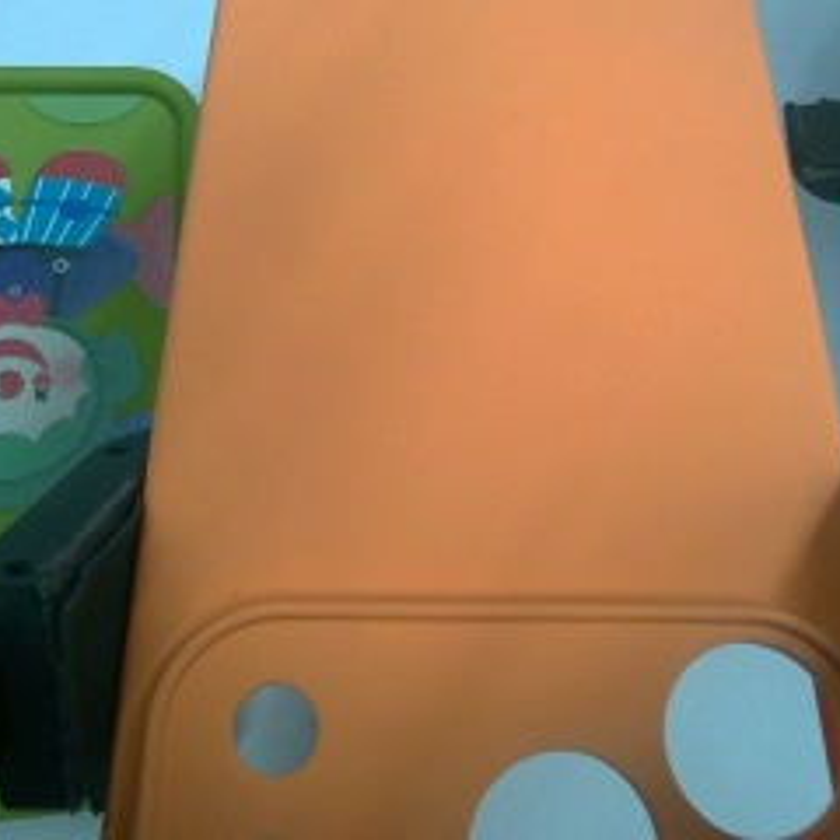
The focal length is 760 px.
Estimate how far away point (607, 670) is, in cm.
6.7
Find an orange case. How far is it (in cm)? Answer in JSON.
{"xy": [498, 481], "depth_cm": 7.3}
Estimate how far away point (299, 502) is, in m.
0.073
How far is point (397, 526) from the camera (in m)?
0.072
